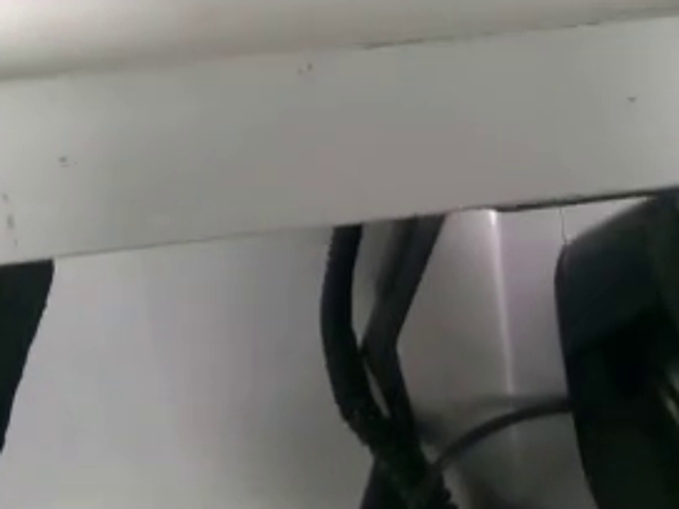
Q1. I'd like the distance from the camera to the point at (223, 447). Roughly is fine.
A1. 65 centimeters

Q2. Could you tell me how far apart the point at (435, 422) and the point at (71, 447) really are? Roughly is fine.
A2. 35 centimeters

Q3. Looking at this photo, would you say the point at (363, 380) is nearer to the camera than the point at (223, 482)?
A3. yes

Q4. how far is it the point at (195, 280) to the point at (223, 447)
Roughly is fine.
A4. 14 centimeters

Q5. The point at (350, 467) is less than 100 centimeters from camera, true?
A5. yes

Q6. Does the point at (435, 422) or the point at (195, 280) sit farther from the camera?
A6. the point at (195, 280)

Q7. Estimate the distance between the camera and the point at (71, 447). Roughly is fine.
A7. 64 centimeters

